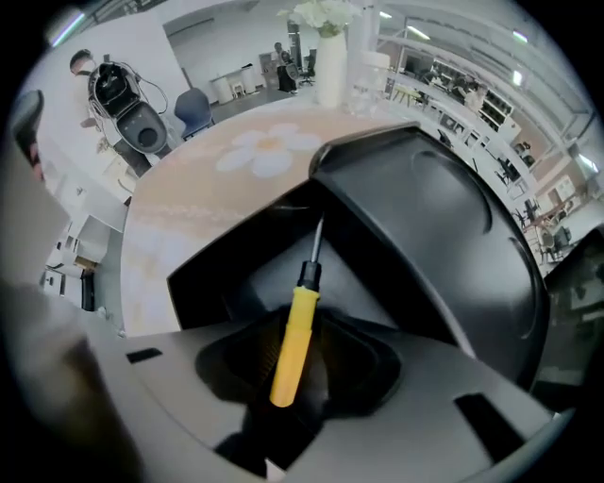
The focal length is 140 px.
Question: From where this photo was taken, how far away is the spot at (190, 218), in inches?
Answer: The camera is 6.8in from the spot at (190, 218).

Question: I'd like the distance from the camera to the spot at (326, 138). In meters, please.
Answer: 0.221m, roughly.

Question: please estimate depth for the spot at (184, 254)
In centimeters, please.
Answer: Around 15.1cm.

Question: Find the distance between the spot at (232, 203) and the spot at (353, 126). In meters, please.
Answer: Roughly 0.280m in a straight line.

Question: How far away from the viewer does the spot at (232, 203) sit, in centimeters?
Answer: I'd say 17.5cm.

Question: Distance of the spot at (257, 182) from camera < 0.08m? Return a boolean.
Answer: False

